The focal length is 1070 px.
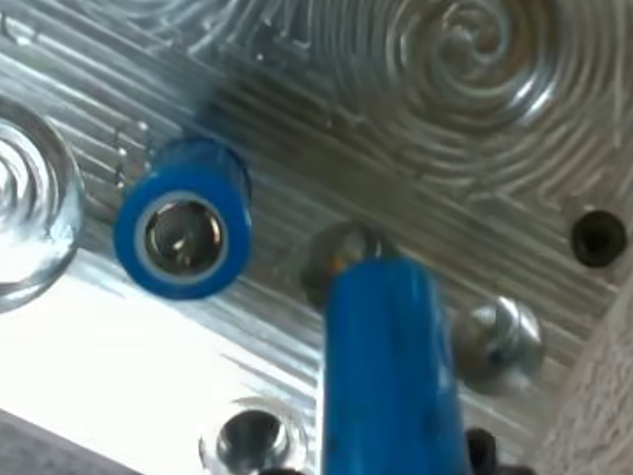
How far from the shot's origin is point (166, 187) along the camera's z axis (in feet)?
0.459

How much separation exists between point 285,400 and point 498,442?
40mm

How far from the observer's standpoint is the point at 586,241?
192mm

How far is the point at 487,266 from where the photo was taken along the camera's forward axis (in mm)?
191

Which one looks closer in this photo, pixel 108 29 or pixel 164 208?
pixel 164 208

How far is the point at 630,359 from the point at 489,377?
0.074 m

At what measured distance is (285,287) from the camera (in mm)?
188

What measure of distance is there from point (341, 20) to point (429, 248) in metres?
0.043

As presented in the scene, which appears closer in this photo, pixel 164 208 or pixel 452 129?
pixel 164 208

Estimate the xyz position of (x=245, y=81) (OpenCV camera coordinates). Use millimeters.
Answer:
(-12, -27, 183)

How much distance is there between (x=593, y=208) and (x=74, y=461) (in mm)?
130

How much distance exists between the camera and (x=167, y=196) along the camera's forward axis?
0.460 ft

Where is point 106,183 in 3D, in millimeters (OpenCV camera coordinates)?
(-36, -9, 182)

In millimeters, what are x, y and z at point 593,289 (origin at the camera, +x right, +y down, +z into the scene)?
(50, 9, 194)

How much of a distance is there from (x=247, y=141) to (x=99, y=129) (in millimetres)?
25

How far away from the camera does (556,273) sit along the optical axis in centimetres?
19.3

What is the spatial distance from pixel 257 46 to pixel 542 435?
8.7 cm

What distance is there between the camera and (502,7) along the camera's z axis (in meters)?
0.185

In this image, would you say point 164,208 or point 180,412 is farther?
point 180,412

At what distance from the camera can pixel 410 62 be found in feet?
0.608

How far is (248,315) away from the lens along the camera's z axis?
0.188m
